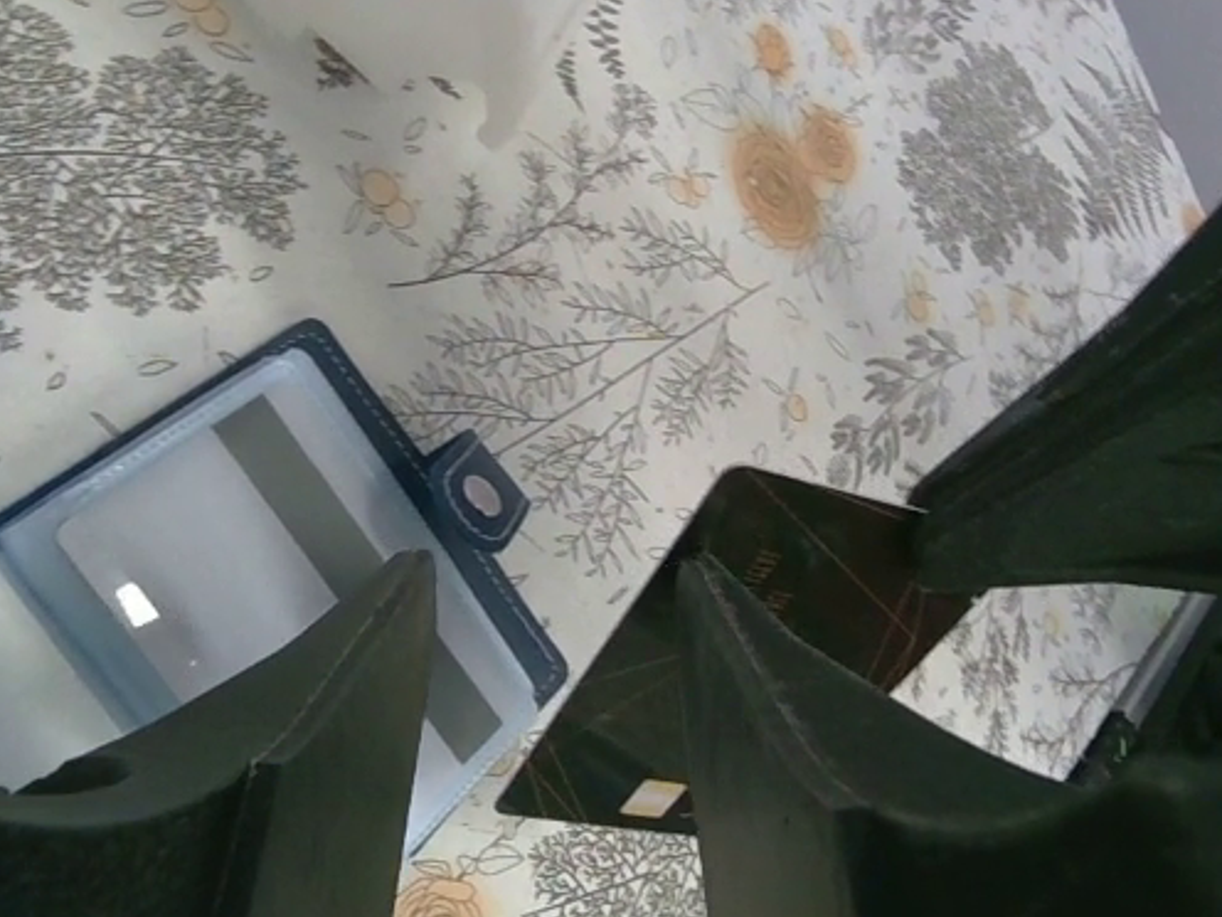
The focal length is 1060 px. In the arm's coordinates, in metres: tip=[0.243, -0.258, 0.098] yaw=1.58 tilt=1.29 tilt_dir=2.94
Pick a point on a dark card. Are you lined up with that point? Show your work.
Dark card: pixel (809, 543)
Going straight down, the gripper lands at: (294, 647)
Gap right in the picture ≈ 0.025 m
Gap up in the picture ≈ 0.004 m
Picture right, in the arm's axes = (cos(yaw), sin(yaw)) = (cos(1.58), sin(1.58)) = (-0.009, 1.000)
Picture up, in the arm's axes = (-sin(yaw), cos(yaw)) = (-1.000, -0.009)
Move = gap right × picture right + gap up × picture up = 0.025 × (-0.009, 1.000) + 0.004 × (-1.000, -0.009) = (-0.004, 0.025) m
Goal = tip + move = (0.243, -0.258) + (-0.004, 0.025) = (0.239, -0.233) m
Length of the move = √((-0.004)² + 0.025²) = 0.025 m
Lined up (within 0.02 m)? 0.025 ≥ 0.02, so no
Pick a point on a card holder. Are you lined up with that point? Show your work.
Card holder: pixel (171, 560)
Going straight down, the gripper lands at: (294, 647)
Gap right in the picture ≈ -0.031 m
Gap up in the picture ≈ 0.011 m
Picture right, in the arm's axes = (cos(yaw), sin(yaw)) = (cos(1.58), sin(1.58)) = (-0.009, 1.000)
Picture up, in the arm's axes = (-sin(yaw), cos(yaw)) = (-1.000, -0.009)
Move = gap right × picture right + gap up × picture up = -0.031 × (-0.009, 1.000) + 0.011 × (-1.000, -0.009) = (-0.011, -0.031) m
Goal = tip + move = (0.243, -0.258) + (-0.011, -0.031) = (0.232, -0.289) m
Length of the move = √((-0.011)² + (-0.031)²) = 0.033 m
Lined up (within 0.02 m)? 0.033 ≥ 0.02, so no
